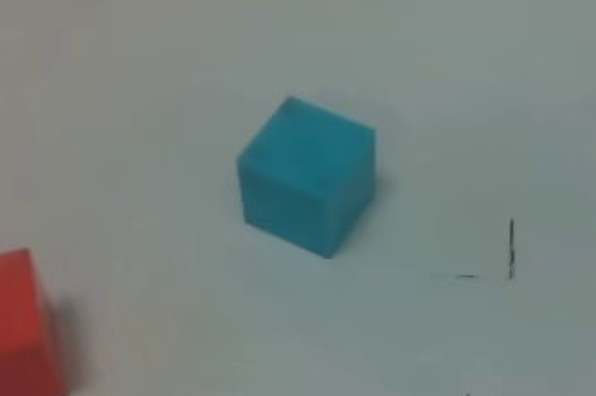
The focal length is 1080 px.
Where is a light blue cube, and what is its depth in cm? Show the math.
Position in the image: (307, 175)
Edges: (280, 236), (335, 113)
Apparent span = sqrt((335 - 280)^2 + (236 - 113)^2) = 135 px
Real span ≈ 5.4 cm
Distance from the camera = focal length * real span / apparent span = 1080 * 5.4 / 135 = 43.2 cm
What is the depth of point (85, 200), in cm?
45.4
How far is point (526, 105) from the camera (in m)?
0.499
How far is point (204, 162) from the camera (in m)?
0.469
